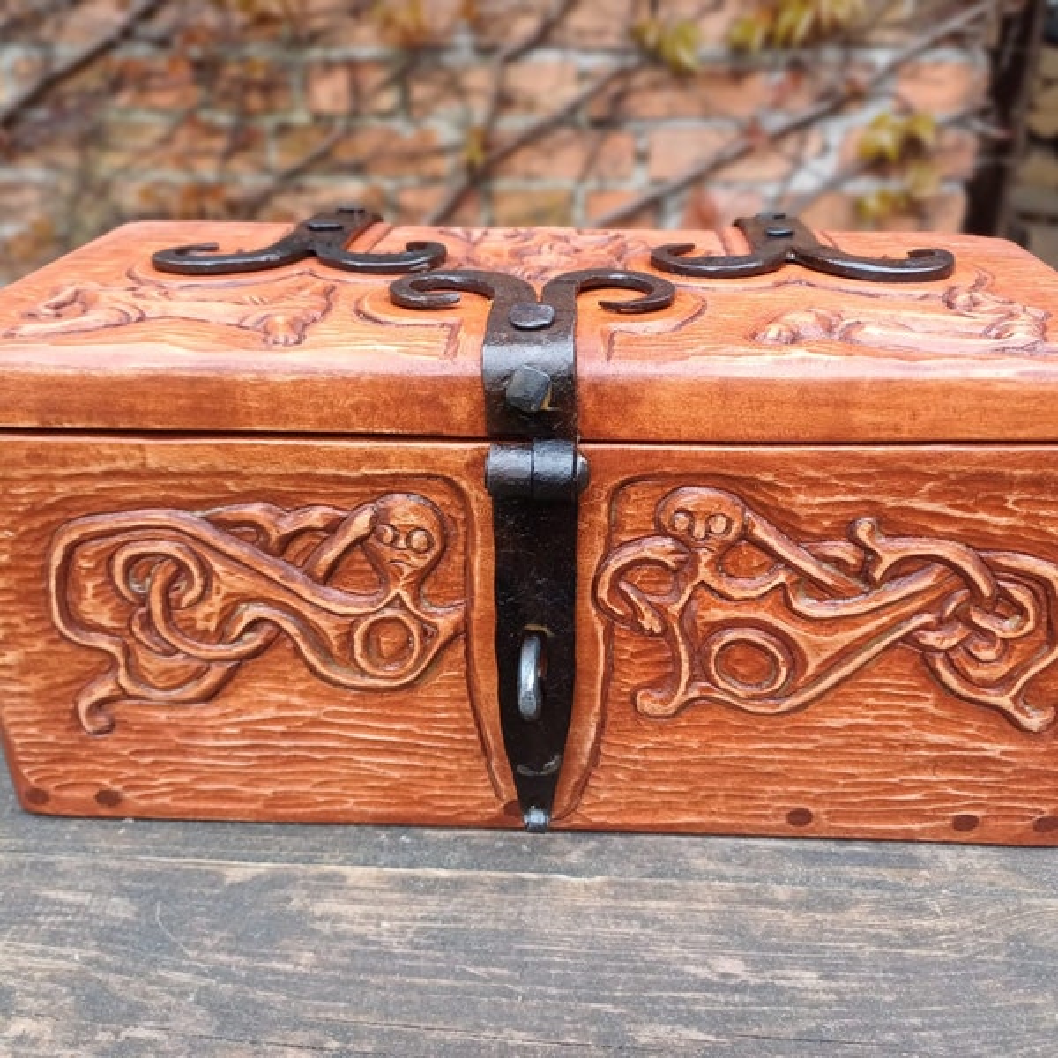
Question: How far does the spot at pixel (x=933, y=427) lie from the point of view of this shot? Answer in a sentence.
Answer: It's 126 centimetres away.

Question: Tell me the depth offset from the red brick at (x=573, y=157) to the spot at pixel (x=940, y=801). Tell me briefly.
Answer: About -98 centimetres.

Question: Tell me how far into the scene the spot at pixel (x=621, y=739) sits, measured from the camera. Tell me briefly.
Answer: About 141 centimetres.

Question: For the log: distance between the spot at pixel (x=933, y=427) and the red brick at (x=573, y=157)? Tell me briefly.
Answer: ~125 centimetres

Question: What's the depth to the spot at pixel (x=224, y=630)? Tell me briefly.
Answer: Around 138 centimetres.

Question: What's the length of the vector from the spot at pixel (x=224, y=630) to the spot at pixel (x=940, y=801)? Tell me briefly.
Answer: About 66 centimetres apart.

